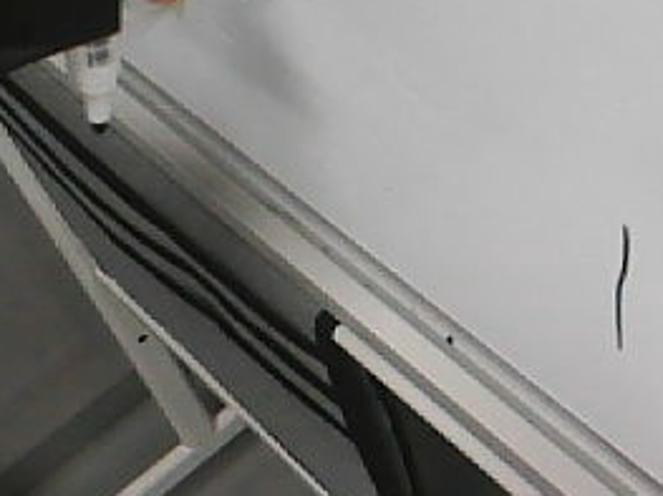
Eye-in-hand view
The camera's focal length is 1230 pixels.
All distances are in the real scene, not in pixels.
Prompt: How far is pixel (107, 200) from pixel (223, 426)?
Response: 66.9 centimetres

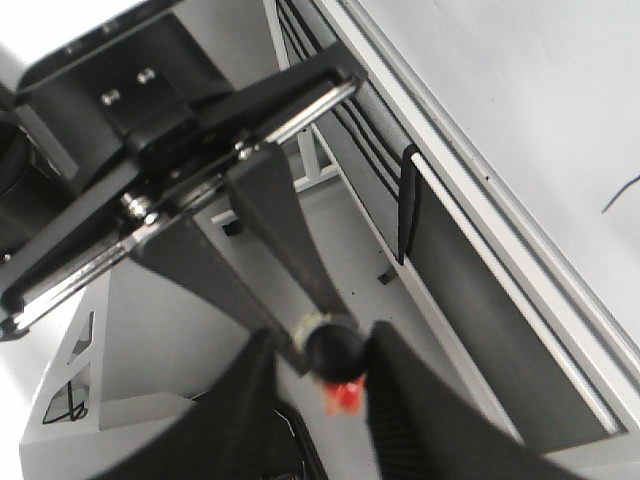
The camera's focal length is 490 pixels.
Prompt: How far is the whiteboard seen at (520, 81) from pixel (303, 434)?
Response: 93.4 centimetres

